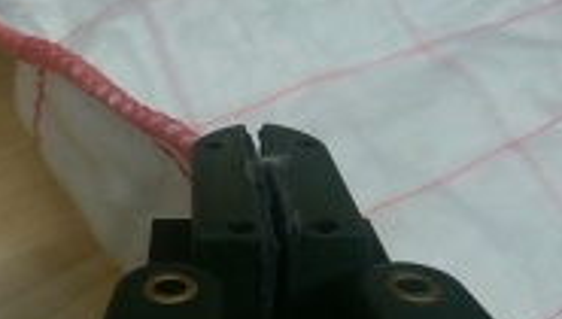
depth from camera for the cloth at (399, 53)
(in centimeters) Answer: 22.9 centimeters
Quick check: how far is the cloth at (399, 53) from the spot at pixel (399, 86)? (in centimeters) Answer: 1.6 centimeters
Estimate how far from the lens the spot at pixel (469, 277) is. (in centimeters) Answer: 18.6 centimeters
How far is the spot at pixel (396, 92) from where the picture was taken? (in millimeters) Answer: 217 millimeters
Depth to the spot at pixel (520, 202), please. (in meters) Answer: 0.206 meters
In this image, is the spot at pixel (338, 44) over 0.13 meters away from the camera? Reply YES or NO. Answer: YES
